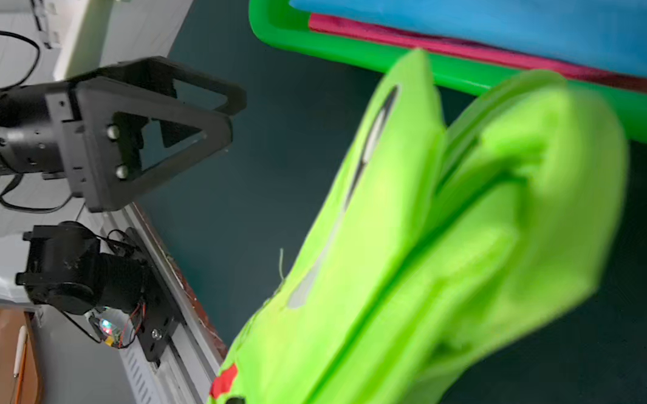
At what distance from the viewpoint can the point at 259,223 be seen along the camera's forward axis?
0.42 metres

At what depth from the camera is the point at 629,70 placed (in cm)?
20.9

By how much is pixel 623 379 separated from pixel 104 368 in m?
0.53

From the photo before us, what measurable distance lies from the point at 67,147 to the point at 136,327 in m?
0.32

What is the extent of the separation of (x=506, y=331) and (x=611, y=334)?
0.21m

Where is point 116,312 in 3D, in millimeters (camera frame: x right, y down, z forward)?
(-252, 126, 460)

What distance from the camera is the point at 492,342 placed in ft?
0.27

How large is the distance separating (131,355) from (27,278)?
0.17m

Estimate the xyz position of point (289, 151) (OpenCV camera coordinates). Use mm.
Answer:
(-37, -48, 423)

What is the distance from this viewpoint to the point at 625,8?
0.694 feet

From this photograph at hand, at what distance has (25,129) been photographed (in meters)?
0.22

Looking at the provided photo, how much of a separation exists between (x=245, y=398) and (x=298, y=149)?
0.34 metres

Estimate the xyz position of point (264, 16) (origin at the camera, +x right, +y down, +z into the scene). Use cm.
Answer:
(-5.4, -15.4, 35.8)

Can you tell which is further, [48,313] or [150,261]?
[48,313]

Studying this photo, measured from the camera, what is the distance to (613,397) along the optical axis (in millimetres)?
243

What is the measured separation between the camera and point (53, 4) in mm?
218

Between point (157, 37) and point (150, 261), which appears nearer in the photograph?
point (150, 261)

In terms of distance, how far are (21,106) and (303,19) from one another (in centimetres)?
24.8

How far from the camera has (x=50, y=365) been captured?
1.987ft

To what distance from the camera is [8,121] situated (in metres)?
0.22

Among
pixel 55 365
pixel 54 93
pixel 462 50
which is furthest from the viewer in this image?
pixel 55 365

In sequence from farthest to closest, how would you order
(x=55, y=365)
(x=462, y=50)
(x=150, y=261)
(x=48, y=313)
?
(x=48, y=313)
(x=55, y=365)
(x=150, y=261)
(x=462, y=50)
